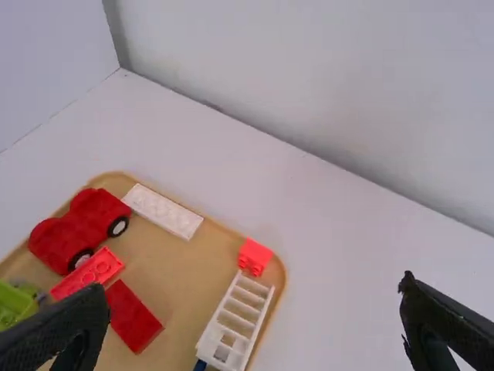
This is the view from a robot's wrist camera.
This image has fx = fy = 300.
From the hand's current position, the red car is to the left.
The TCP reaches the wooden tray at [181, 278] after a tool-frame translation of 3.1 inches to the left, 6.2 inches down and 7.0 inches forward.
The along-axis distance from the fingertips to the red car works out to 7.0 inches.
